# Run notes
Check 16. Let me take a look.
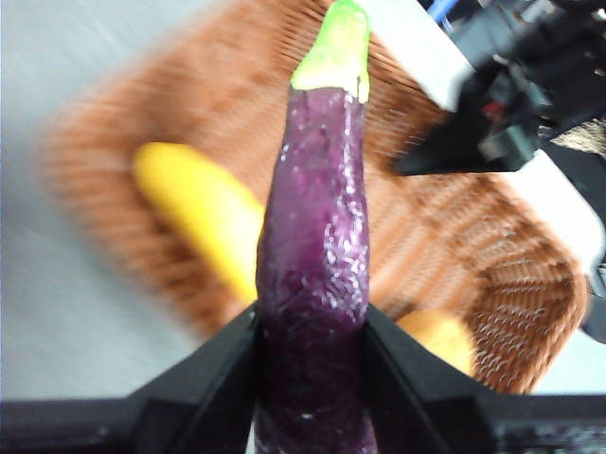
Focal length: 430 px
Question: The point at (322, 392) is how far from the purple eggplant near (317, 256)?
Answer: Somewhere around 31 mm.

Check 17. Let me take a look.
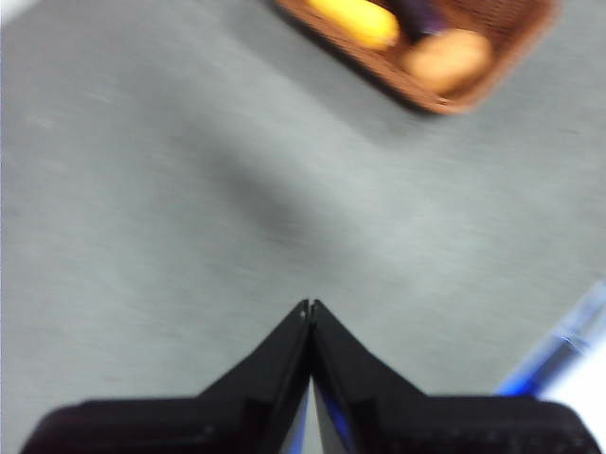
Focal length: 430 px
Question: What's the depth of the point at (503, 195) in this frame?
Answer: Roughly 455 mm.

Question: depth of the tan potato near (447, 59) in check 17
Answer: 477 mm.

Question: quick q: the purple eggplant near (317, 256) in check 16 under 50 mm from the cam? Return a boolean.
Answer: false

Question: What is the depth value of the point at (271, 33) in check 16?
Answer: That's 333 mm.

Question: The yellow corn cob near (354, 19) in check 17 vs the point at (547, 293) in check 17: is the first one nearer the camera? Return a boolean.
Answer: false

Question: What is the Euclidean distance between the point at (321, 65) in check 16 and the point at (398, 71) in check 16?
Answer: The distance is about 233 mm.

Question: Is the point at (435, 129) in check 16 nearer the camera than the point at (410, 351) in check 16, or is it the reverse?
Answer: Pretty sure it's the point at (410, 351) in check 16.

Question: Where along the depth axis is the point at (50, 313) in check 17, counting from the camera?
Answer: The point at (50, 313) in check 17 sits about 476 mm away.

